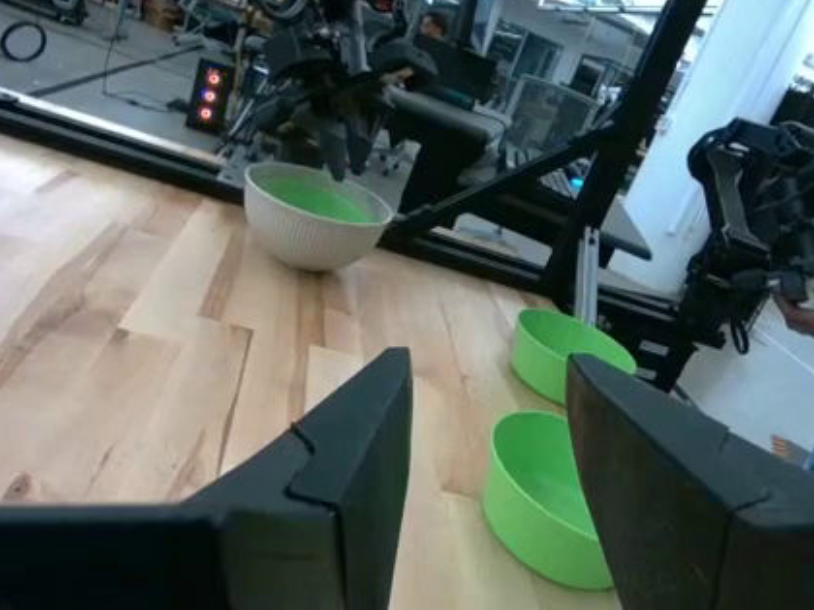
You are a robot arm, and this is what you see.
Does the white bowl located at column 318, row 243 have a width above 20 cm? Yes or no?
No
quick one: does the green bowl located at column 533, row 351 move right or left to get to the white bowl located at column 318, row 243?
left
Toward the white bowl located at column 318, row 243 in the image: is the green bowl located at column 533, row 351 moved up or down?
up
